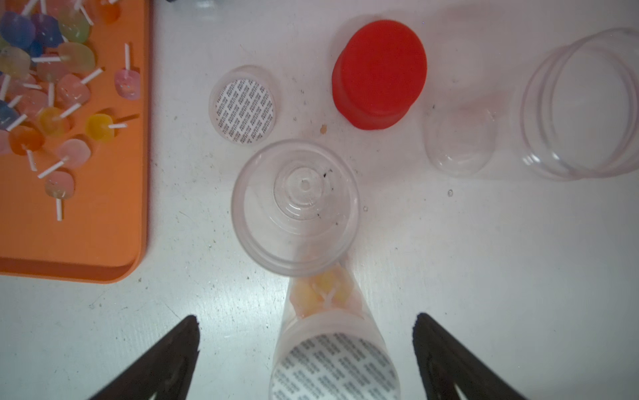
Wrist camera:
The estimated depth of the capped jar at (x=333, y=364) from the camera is 9.1 cm.
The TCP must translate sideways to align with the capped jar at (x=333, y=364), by 1.0 cm right.
